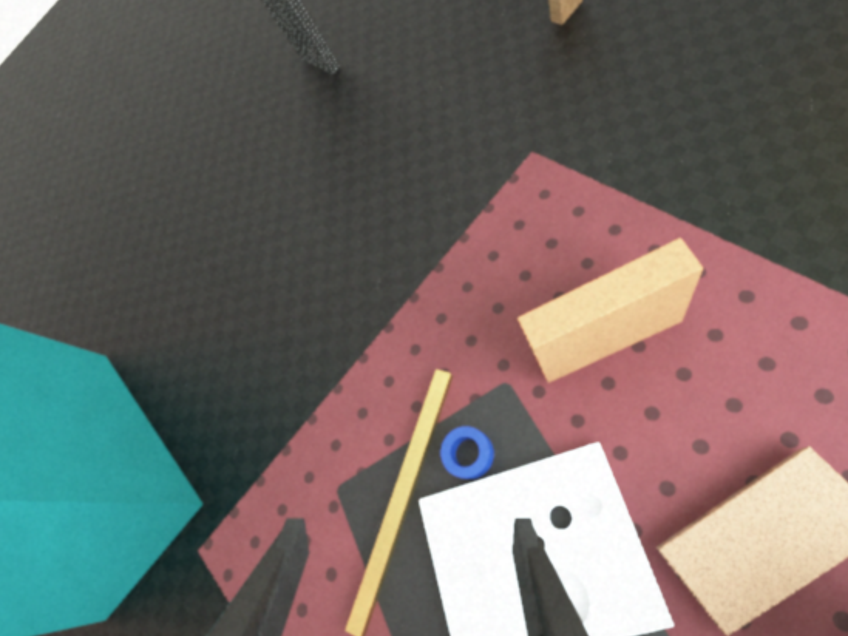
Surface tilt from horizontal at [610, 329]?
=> 90 degrees
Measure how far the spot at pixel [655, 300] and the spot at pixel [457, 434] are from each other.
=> 9.2 in
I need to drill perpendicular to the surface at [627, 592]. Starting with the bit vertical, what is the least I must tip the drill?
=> 0 degrees
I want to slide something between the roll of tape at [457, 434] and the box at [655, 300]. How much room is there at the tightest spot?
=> 3.5 in
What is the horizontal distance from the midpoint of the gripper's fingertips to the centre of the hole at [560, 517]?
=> 0.7 in
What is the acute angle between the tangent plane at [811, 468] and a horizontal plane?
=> 0 degrees
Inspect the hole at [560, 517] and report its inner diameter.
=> 0.9 in
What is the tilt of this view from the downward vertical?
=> 31 degrees
